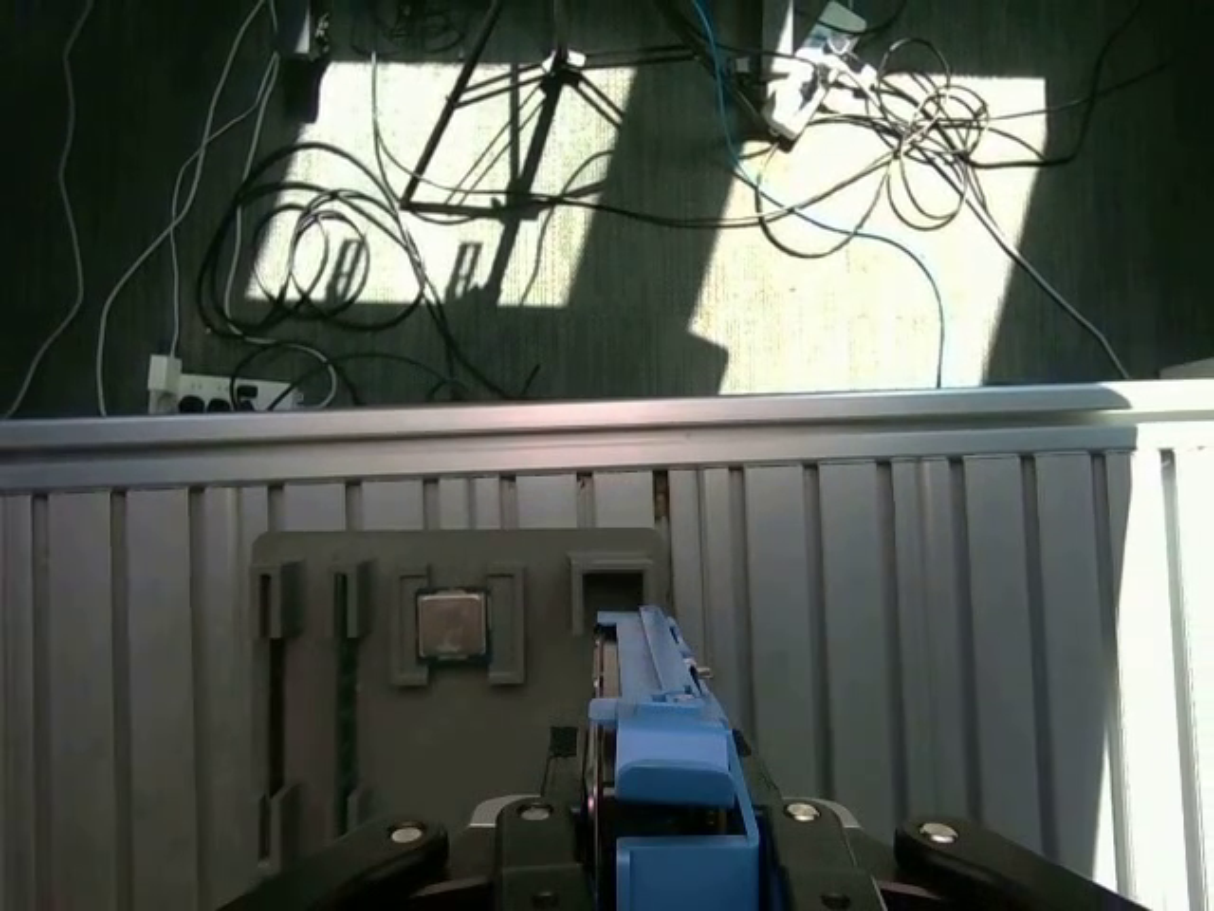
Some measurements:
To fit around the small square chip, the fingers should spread 33 millimetres.
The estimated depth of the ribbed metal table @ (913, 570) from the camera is 400 millimetres.
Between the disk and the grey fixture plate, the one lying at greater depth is the grey fixture plate.
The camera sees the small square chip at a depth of 366 millimetres.
